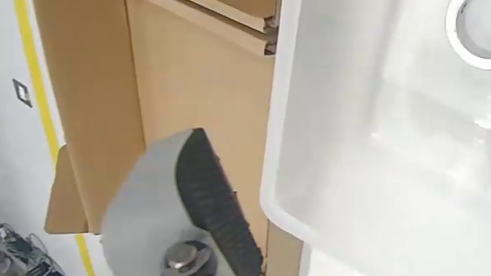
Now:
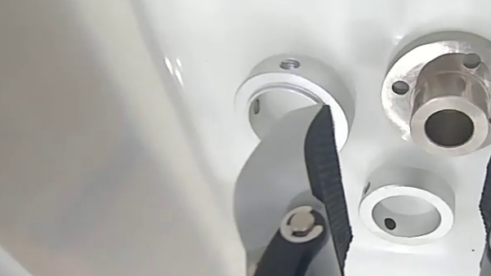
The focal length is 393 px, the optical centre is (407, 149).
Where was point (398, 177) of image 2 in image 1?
out of view
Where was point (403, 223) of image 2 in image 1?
out of view
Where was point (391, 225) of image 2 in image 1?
out of view
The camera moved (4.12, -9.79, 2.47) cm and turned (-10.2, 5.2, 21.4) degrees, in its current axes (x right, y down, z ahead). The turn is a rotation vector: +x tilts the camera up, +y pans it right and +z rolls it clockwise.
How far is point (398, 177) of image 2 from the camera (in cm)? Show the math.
In image 1: out of view, so can't triangulate
Depth ≈ 19.0 cm
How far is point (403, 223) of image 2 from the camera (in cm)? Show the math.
In image 1: out of view, so can't triangulate
Depth ≈ 21.8 cm
